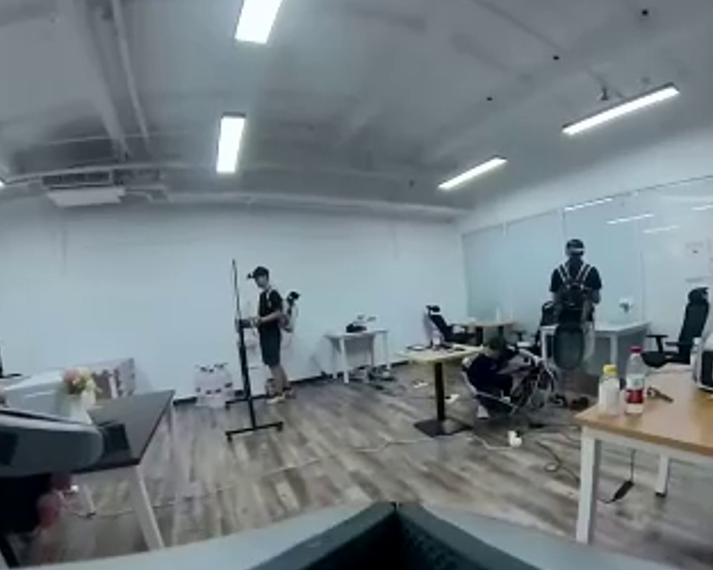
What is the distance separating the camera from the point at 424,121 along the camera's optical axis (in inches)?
190.06

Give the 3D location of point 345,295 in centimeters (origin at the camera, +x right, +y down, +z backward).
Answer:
(-18.9, 16.3, -562.2)

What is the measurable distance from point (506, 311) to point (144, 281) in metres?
5.589

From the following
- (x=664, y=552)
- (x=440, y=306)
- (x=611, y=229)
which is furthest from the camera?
(x=440, y=306)

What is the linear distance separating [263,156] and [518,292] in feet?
14.646

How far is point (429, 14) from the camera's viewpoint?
2.789m

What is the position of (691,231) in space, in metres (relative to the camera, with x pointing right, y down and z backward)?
(3.693, -0.741, -2.843)

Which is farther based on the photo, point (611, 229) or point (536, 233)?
point (536, 233)

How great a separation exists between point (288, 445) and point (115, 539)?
5.312 ft

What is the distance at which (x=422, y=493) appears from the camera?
6.120 feet

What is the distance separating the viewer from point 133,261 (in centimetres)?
461.7

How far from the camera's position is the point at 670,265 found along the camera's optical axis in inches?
120.28

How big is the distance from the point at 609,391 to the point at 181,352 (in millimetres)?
5071

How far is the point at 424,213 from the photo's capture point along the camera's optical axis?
20.800 feet

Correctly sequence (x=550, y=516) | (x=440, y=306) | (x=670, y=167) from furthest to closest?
(x=440, y=306), (x=670, y=167), (x=550, y=516)

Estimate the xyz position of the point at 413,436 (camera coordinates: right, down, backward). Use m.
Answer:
(0.481, 1.323, -2.795)

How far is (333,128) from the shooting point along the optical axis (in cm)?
490.0

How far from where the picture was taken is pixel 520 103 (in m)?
3.833

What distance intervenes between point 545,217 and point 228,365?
5214mm

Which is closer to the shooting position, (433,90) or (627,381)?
(627,381)

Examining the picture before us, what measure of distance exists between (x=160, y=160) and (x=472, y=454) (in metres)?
4.512

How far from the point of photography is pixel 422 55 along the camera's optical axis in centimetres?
338.5

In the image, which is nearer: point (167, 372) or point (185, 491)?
point (185, 491)
